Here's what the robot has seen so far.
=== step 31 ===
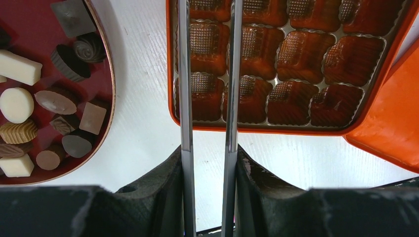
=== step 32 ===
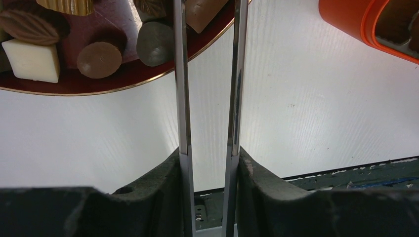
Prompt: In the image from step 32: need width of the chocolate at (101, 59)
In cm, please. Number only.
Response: 3.1

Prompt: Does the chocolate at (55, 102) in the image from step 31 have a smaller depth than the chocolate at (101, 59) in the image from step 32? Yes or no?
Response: no

